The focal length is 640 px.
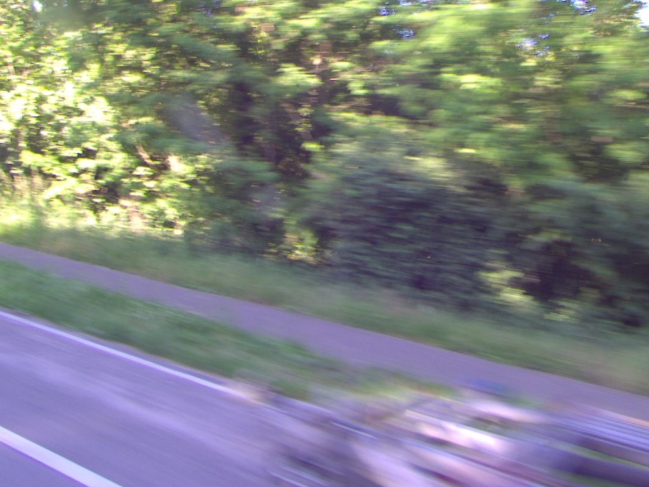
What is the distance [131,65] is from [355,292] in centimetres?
871

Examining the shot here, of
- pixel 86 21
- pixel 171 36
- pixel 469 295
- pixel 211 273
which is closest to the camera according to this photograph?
pixel 469 295

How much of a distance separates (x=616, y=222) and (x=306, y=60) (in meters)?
8.03

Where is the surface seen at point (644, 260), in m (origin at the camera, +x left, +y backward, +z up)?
(-5.44, -10.77, -0.28)

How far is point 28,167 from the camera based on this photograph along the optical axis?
62.1ft

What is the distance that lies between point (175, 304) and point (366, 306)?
111 inches

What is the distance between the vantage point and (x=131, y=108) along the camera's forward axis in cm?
1377

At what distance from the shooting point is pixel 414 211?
10.0 meters

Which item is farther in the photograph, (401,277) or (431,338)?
(401,277)

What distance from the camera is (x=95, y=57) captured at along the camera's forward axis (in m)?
14.8

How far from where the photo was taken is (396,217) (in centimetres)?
1056

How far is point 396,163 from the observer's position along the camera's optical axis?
32.9 ft

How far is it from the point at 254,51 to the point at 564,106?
689cm

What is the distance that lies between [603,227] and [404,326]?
11.0ft

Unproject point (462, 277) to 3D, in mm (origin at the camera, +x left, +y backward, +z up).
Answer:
(-2186, -10073, -512)

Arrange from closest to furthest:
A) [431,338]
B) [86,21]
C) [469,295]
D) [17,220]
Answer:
[431,338] < [469,295] < [86,21] < [17,220]

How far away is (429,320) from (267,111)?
6.37 m

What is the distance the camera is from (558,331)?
9.19 m

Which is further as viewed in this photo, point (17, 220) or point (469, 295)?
point (17, 220)

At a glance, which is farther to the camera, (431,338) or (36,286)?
(431,338)

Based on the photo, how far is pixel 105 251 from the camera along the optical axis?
1265 cm

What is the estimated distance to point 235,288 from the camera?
35.1 feet

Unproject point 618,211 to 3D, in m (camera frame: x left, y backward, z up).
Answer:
(-4.59, -9.86, 0.47)
